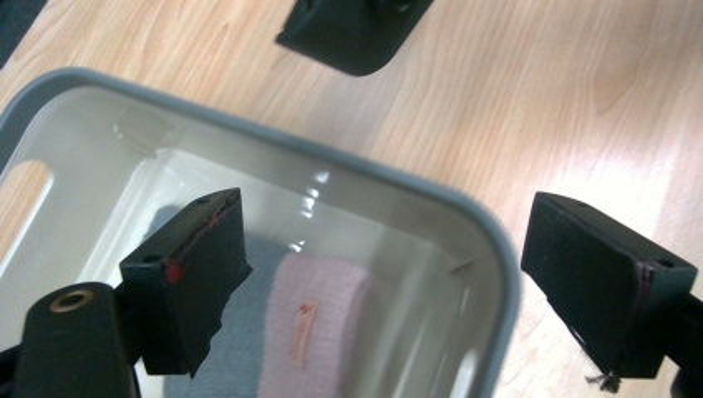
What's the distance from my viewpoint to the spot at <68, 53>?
12.5 inches.
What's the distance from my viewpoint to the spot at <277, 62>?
10.9 inches.
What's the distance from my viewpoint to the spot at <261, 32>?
11.3 inches.
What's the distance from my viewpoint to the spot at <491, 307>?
5.3 inches.
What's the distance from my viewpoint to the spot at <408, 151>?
9.5 inches.
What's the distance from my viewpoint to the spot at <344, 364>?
6.6 inches.
